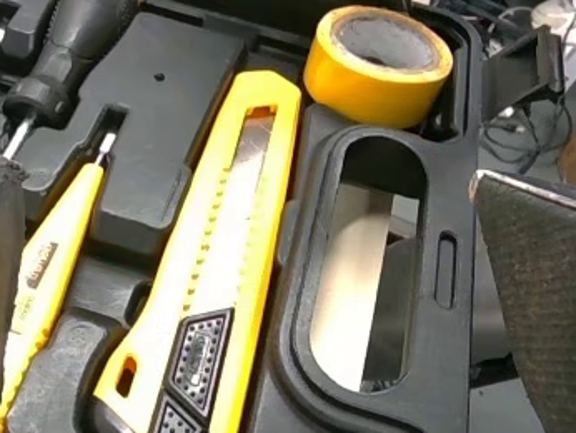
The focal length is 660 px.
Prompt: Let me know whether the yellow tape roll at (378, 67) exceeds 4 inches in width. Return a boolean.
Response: false

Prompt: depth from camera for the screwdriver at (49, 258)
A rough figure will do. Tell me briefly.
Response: Close to 7 inches.

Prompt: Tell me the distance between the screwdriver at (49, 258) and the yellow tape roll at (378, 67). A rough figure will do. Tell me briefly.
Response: Estimated: 5 inches.

